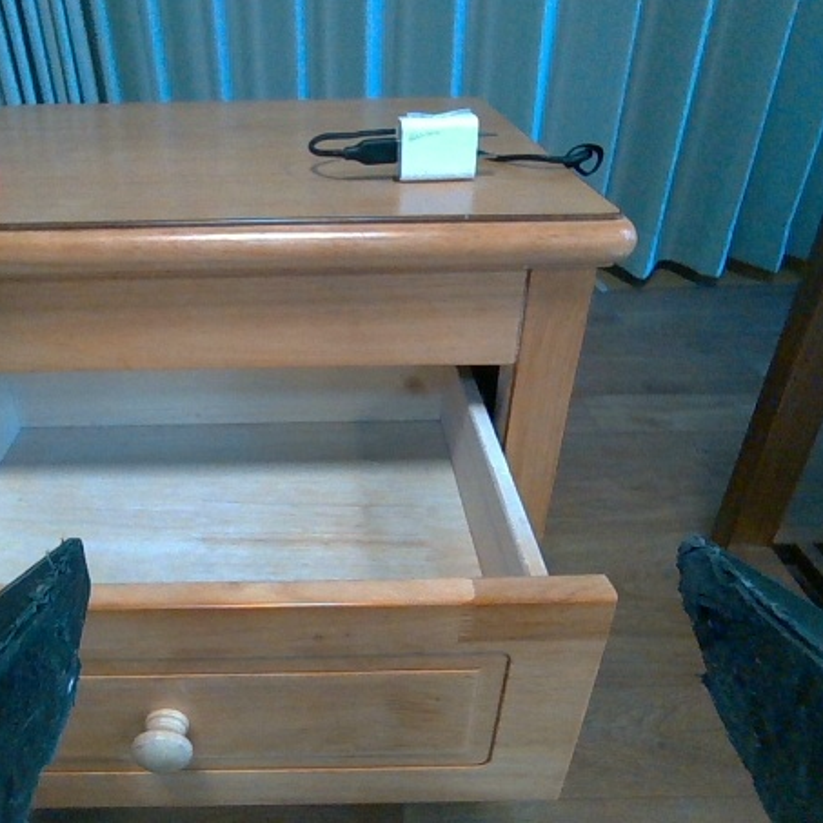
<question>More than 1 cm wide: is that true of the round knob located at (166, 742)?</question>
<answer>yes</answer>
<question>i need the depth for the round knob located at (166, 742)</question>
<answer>Its depth is about 30 cm.</answer>
